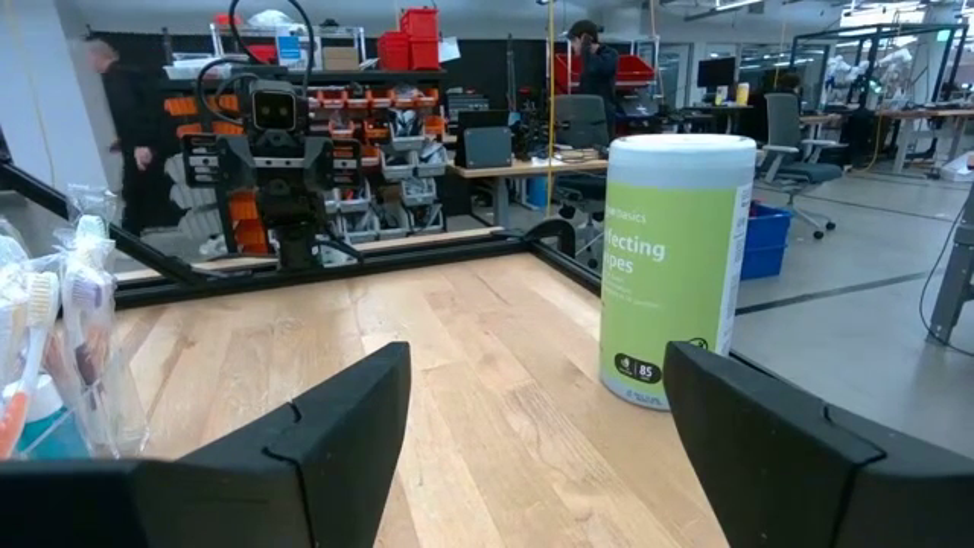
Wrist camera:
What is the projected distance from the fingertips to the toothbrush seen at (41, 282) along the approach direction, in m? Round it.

0.15 m

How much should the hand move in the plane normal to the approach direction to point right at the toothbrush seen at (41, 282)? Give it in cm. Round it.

25 cm to the left, 4 cm down

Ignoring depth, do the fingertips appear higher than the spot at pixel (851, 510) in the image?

yes

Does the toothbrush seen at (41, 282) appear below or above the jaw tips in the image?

above

